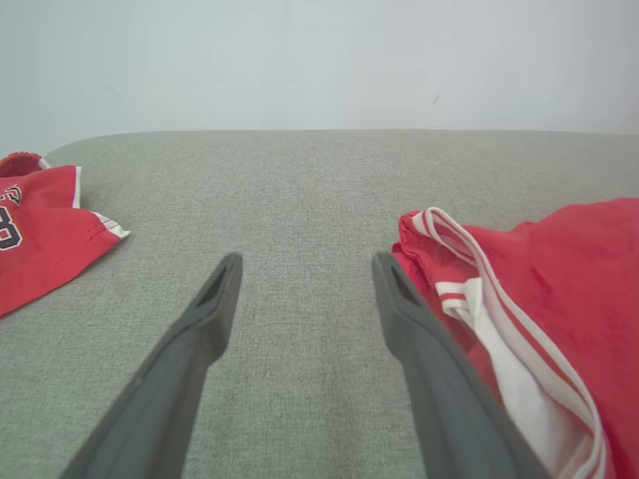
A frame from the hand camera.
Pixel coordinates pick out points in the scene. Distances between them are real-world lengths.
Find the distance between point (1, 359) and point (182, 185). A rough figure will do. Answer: Around 18 cm.
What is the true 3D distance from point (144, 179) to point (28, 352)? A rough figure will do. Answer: Around 18 cm.
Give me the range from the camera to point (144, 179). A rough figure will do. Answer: Around 30 cm.
